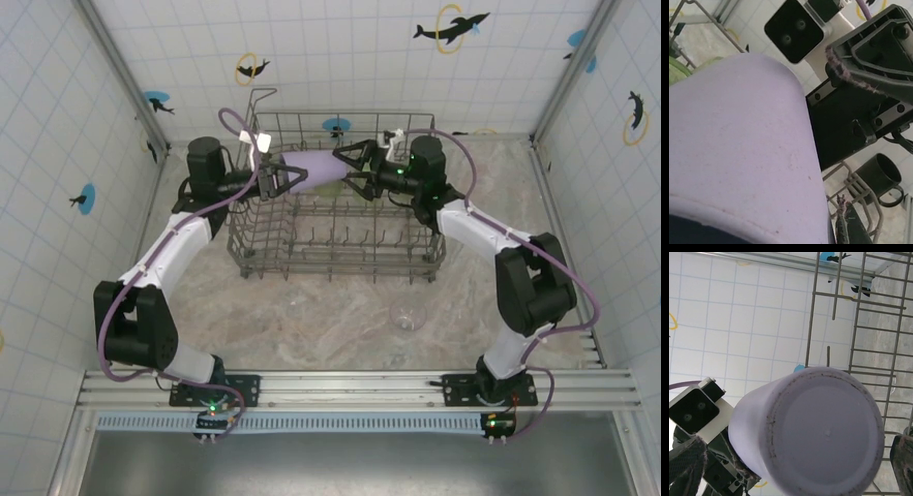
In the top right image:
- distance camera to the black mug at (879, 177): 620 millimetres.
- depth of point (725, 75): 124 millimetres.
- real distance point (891, 56) to the black mug at (879, 177): 492 millimetres.
- camera-to-point (848, 96) distance: 224 millimetres.
- range to point (737, 212): 59 millimetres.
- point (884, 182) z distance from camera: 619 millimetres.
